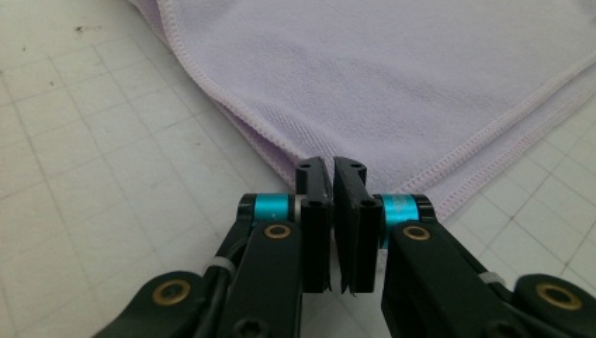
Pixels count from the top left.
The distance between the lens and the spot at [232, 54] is 161 millimetres.
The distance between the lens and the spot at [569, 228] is 128 millimetres.
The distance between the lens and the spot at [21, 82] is 137 millimetres.
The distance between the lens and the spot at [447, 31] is 206 millimetres.
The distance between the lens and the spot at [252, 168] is 126 millimetres.
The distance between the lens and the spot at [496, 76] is 186 millimetres.
